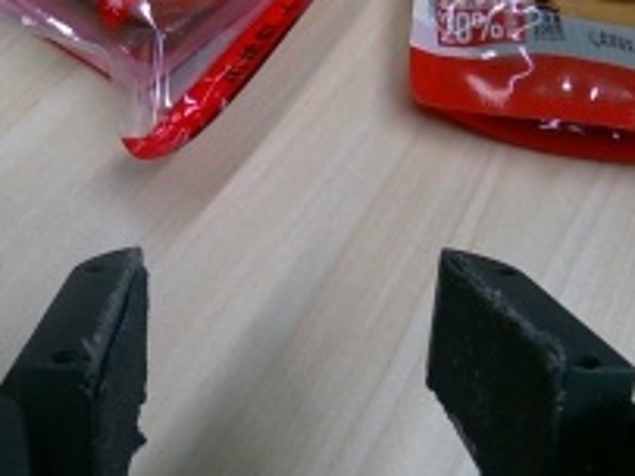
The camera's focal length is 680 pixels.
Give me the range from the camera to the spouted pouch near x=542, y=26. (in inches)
8 in
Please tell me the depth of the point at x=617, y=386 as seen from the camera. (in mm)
74 mm
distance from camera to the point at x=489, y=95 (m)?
0.19 m
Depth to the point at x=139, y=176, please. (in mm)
161 mm
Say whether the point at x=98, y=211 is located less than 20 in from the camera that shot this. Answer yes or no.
Yes
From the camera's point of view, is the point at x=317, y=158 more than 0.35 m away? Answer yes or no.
No
